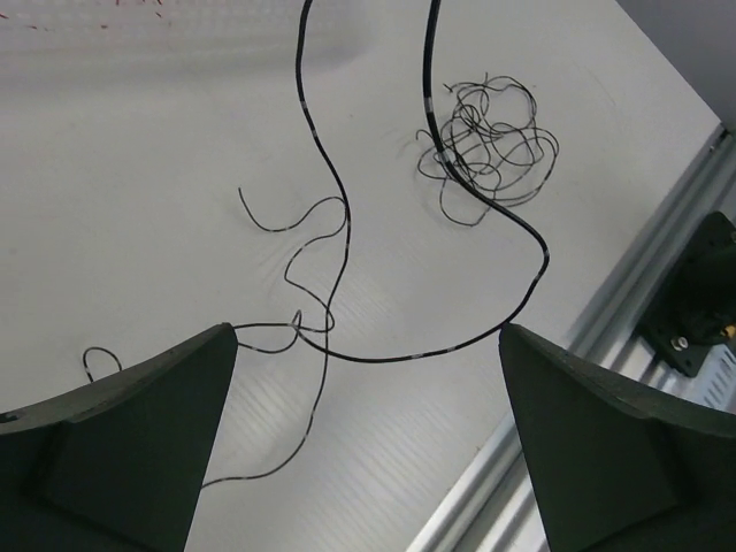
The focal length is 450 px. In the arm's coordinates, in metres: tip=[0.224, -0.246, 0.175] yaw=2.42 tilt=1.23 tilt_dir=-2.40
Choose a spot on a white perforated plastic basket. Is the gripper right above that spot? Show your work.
White perforated plastic basket: pixel (31, 23)
Spot straight below the gripper: (293, 385)
Gap right in the picture ≈ -0.193 m
Gap up in the picture ≈ 0.233 m
Picture right, in the arm's axes = (cos(yaw), sin(yaw)) = (cos(2.42), sin(2.42)) = (-0.751, 0.661)
Picture up, in the arm's axes = (-sin(yaw), cos(yaw)) = (-0.661, -0.751)
Move = gap right × picture right + gap up × picture up = -0.193 × (-0.751, 0.661) + 0.233 × (-0.661, -0.751) = (-0.009, -0.303) m
New position = tip + move = (0.224, -0.246) + (-0.009, -0.303) = (0.215, -0.549) m
Length of the move = √((-0.009)² + (-0.303)²) = 0.303 m
Lined up (within 0.02 m)? 0.303 ≥ 0.02, so no
